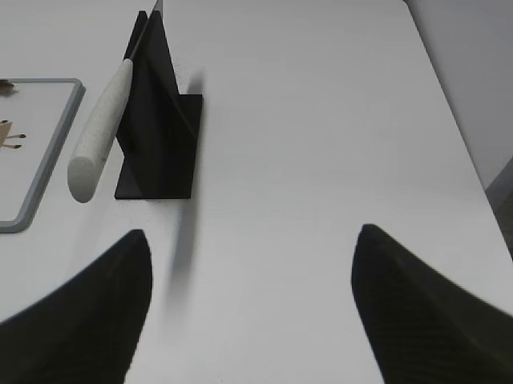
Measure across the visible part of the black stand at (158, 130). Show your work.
Physical size ≈ 18.6 cm
Edge pixels: (151, 198), (167, 46)
Apparent size = √((167 − 151)² + (198 − 46)²) = 153 px
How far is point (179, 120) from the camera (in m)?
0.453
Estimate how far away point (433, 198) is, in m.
0.439
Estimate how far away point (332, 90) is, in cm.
53.9
